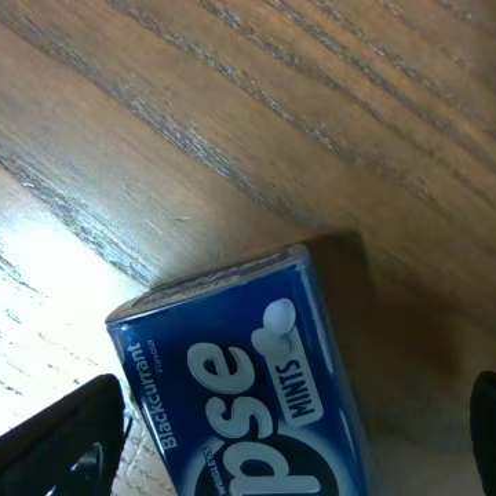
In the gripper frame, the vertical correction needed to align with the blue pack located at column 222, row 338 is 0.9 in up.
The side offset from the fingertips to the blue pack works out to 0.5 in to the left.
